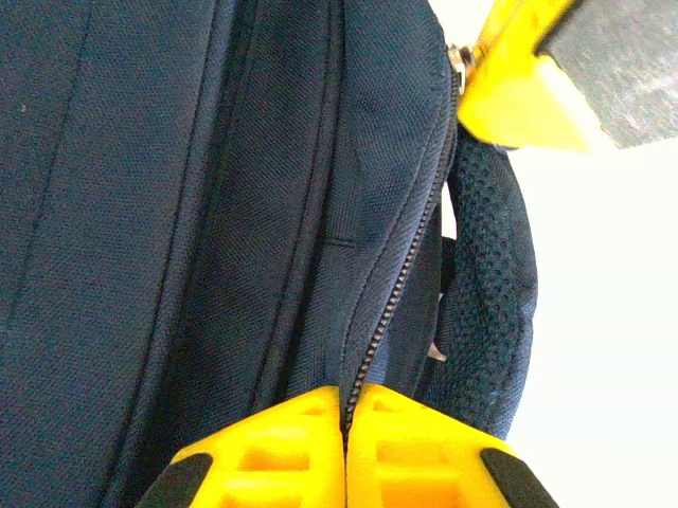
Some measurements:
Euclidean the surface at (328,149)–the surface at (9,363): 8.7 centimetres
real distance the surface at (607,349) to the surface at (307,430): 18.3 centimetres
the surface at (450,292) camera distance: 12.7 centimetres
dist the surface at (93,395) to the surface at (450,292): 9.7 centimetres
the surface at (307,430) depth value: 7.2 centimetres
larger camera distance the surface at (9,363) or the surface at (607,349): the surface at (607,349)
deeper object, the surface at (328,149) vs the surface at (93,395): the surface at (328,149)
